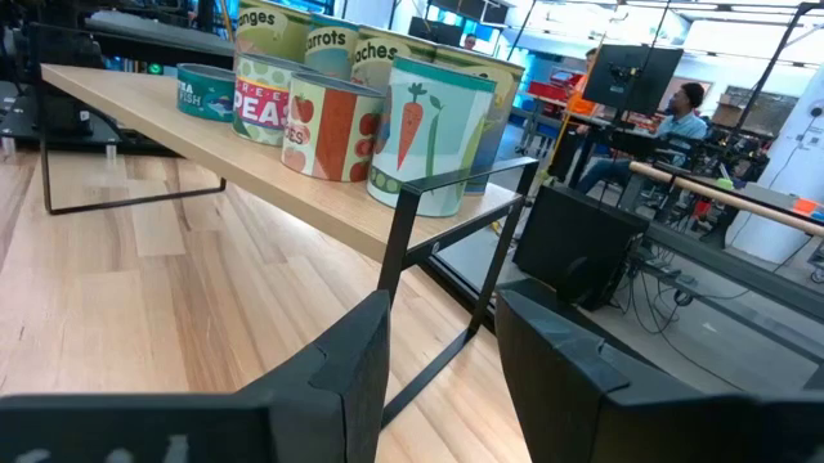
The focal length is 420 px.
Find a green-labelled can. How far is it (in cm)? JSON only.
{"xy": [273, 26], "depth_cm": 34.0}
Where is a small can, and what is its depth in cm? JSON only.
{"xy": [332, 36], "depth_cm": 32.8}
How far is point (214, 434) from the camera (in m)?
0.035
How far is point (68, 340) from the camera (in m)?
0.282
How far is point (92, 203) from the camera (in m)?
0.455
